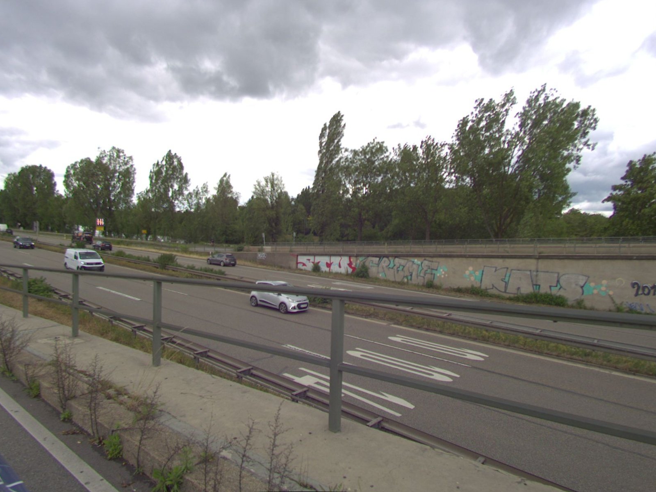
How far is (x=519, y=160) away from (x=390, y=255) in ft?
69.5

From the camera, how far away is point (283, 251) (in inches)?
2216

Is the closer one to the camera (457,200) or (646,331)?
(646,331)

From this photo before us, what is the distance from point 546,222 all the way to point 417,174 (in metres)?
16.0

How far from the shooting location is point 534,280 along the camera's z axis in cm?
3087

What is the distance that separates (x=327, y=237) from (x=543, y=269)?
41.3 meters

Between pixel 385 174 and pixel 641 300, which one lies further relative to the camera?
pixel 385 174

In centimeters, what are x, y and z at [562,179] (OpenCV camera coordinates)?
(2330, -641, 4220)

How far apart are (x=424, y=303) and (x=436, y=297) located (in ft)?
10.9

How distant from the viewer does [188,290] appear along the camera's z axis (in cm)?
2804

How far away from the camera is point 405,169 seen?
42.4 metres

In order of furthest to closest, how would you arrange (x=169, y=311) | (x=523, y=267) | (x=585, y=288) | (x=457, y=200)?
1. (x=457, y=200)
2. (x=523, y=267)
3. (x=585, y=288)
4. (x=169, y=311)

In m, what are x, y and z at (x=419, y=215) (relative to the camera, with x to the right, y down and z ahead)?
(10.01, -3.33, 45.64)

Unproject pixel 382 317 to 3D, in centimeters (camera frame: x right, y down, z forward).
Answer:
(286, 366, 2190)

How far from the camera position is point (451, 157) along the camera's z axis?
141 ft

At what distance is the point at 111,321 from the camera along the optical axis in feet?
49.9

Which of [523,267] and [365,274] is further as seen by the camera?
[365,274]

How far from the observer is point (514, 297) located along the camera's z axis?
3153 cm

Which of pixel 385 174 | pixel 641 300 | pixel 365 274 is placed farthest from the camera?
pixel 385 174

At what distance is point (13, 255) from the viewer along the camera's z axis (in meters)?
48.5

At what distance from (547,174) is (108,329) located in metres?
40.2

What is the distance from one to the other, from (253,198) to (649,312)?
191 feet

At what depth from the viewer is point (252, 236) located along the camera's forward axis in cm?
7194
